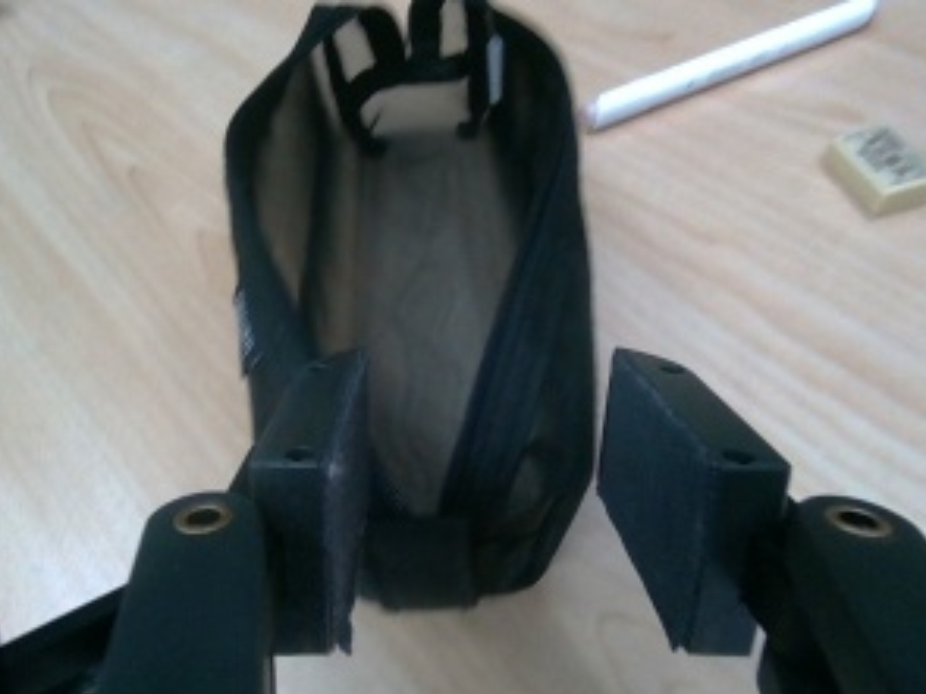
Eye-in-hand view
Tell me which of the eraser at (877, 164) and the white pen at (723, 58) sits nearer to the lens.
eraser
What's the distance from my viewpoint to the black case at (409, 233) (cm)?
25.9
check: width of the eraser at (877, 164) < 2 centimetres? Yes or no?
no
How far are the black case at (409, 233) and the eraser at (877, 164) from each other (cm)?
16.8
